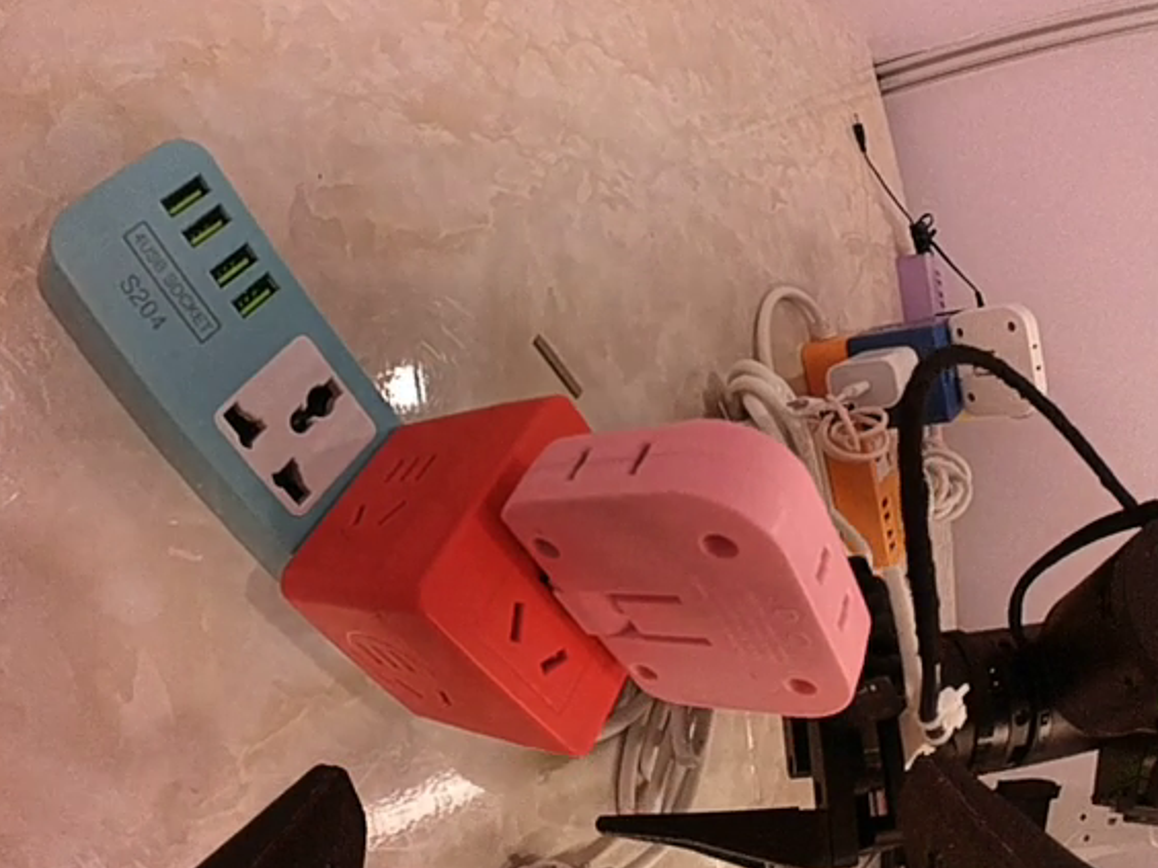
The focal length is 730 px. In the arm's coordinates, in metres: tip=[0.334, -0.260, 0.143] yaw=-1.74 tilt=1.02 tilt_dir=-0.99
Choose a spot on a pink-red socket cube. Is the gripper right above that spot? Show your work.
Pink-red socket cube: at (684, 540)
Where the gripper would land: (262, 682)
Gap right in the picture ≈ 0.017 m
Gap up in the picture ≈ 0.038 m
Picture right, in the arm's axes = (cos(yaw), sin(yaw)) = (cos(-1.74), sin(-1.74)) = (-0.168, -0.986)
Picture up, in the arm's axes = (-sin(yaw), cos(yaw)) = (0.986, -0.168)
Move = gap right * picture right + gap up * picture up = 0.017 * (-0.168, -0.986) + 0.038 * (0.986, -0.168) = (0.035, -0.023) m
Goal = tip + move = (0.334, -0.260) + (0.035, -0.023) = (0.369, -0.283) m
Length of the move = sqrt(0.035^2 + (-0.023)^2) = 0.042 m
Lined up (within 0.02 m)? 0.042 >= 0.02, so no
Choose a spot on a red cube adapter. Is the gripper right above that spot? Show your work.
Red cube adapter: at (415, 577)
Where the gripper would land: (262, 682)
Gap right in the picture ≈ -0.004 m
Gap up in the picture ≈ 0.033 m
Picture right, in the arm's axes = (cos(yaw), sin(yaw)) = (cos(-1.74), sin(-1.74)) = (-0.168, -0.986)
Picture up, in the arm's axes = (-sin(yaw), cos(yaw)) = (0.986, -0.168)
Move = gap right * picture right + gap up * picture up = -0.004 * (-0.168, -0.986) + 0.033 * (0.986, -0.168) = (0.033, -0.002) m
Goal = tip + move = (0.334, -0.260) + (0.033, -0.002) = (0.367, -0.262) m
Length of the move = sqrt(0.033^2 + (-0.002)^2) = 0.033 m
Lined up (within 0.02 m)? 0.033 >= 0.02, so no
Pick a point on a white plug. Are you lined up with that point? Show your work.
White plug: at (885, 370)
Where the gripper would land: (262, 682)
Gap right in the picture ≈ 0.292 m
Gap up in the picture ≈ 0.132 m
Picture right, in the arm's axes = (cos(yaw), sin(yaw)) = (cos(-1.74), sin(-1.74)) = (-0.168, -0.986)
Picture up, in the arm's axes = (-sin(yaw), cos(yaw)) = (0.986, -0.168)
Move = gap right * picture right + gap up * picture up = 0.292 * (-0.168, -0.986) + 0.132 * (0.986, -0.168) = (0.081, -0.310) m
Goal = tip + move = (0.334, -0.260) + (0.081, -0.310) = (0.415, -0.570) m
Length of the move = sqrt(0.081^2 + (-0.310)^2) = 0.320 m
Lined up (within 0.02 m)? 0.320 >= 0.02, so no
